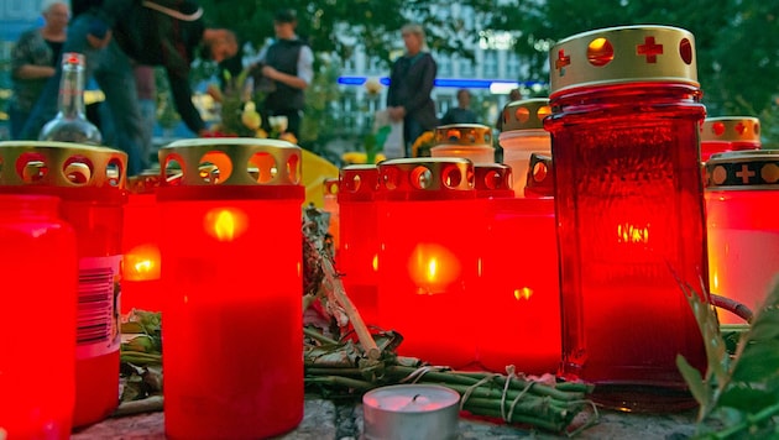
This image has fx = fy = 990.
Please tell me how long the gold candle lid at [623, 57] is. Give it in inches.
2.6 inches
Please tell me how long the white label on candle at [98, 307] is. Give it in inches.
1.8 inches
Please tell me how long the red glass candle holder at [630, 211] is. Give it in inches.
7.1 inches
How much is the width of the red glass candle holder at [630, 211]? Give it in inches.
2.6 inches
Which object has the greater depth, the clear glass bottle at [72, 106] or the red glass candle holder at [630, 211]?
the clear glass bottle
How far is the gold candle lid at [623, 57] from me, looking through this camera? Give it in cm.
45.4 centimetres
